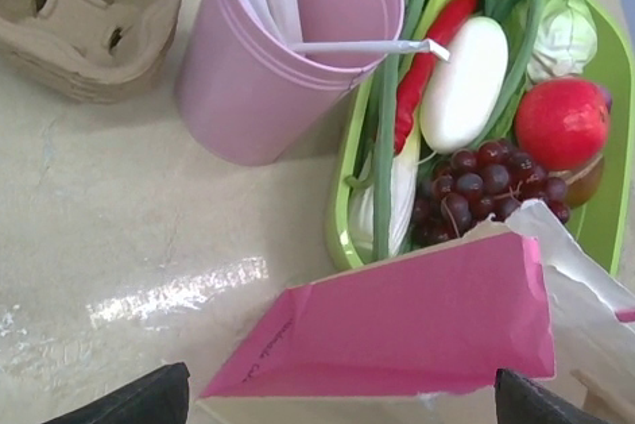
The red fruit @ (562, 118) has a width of 8 centimeters.
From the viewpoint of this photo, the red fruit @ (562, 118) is 43 centimeters away.
